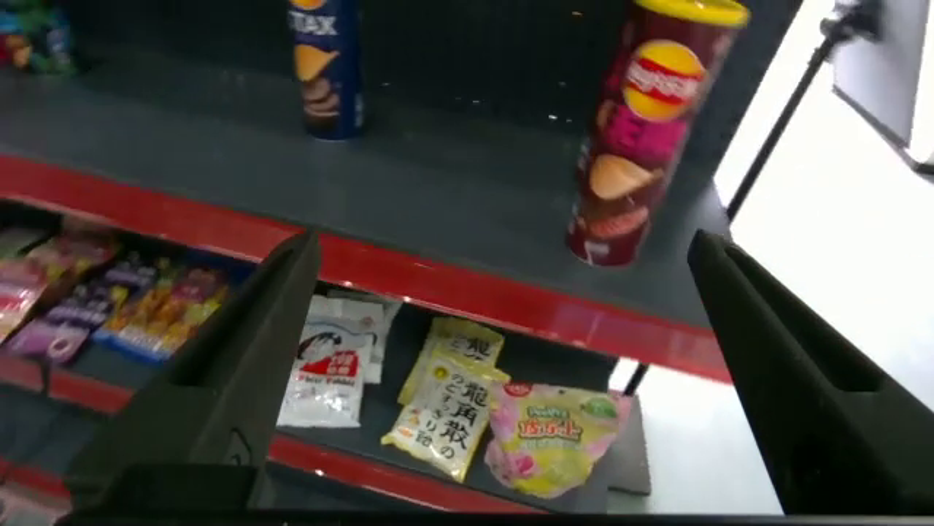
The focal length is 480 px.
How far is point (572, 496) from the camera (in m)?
0.676
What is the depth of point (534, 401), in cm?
58.7
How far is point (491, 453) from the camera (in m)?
0.672
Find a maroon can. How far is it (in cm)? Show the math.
Position in the image: (641, 139)
Edges: (600, 102), (683, 142)
Size in pixels = √((683 − 600)² + (142 − 102)²) = 92 px
Physical size ≈ 6.2 cm
Depth = focal length × physical size / size in pixels = 480 × 6.2 / 92 = 32.3 cm
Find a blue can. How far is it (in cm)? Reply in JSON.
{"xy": [324, 66], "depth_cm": 47.1}
